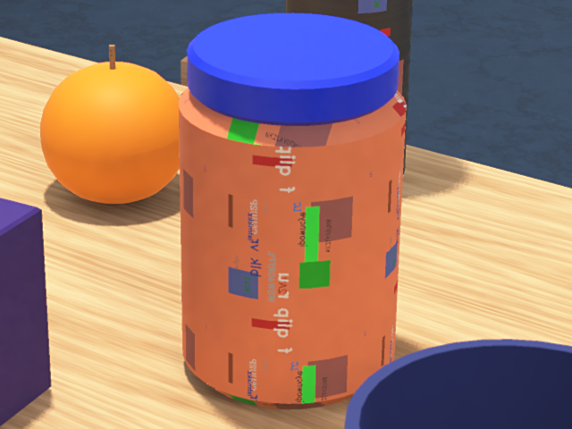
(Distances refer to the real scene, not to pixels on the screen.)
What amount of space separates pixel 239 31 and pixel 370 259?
0.09 m

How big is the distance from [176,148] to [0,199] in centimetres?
15.4

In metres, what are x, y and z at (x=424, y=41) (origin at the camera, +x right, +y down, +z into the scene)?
(0.302, -0.378, 3.688)

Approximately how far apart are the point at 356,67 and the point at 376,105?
1.4cm

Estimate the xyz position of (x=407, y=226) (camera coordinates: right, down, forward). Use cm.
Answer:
(5.0, 0.5, 69.9)

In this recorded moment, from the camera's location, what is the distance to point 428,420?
1.268 feet

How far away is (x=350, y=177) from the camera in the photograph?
531mm

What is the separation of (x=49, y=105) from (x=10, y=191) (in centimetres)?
5.0

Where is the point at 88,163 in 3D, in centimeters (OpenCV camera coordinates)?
(-8.0, -2.1, 68.4)

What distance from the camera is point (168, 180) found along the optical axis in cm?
70.6

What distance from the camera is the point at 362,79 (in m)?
0.52

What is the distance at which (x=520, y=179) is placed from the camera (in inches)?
29.29

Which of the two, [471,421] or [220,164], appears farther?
[220,164]

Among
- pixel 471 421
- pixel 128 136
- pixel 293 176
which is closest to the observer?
pixel 471 421

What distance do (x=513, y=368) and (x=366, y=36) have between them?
195 mm

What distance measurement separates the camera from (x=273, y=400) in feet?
1.84

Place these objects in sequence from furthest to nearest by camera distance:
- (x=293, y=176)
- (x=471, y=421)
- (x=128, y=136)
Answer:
(x=128, y=136) > (x=293, y=176) > (x=471, y=421)

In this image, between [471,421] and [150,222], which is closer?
[471,421]

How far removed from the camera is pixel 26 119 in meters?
0.80

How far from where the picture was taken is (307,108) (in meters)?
0.52

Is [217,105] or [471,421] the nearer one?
[471,421]

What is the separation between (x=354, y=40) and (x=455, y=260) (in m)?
0.15

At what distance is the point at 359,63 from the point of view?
0.53 meters
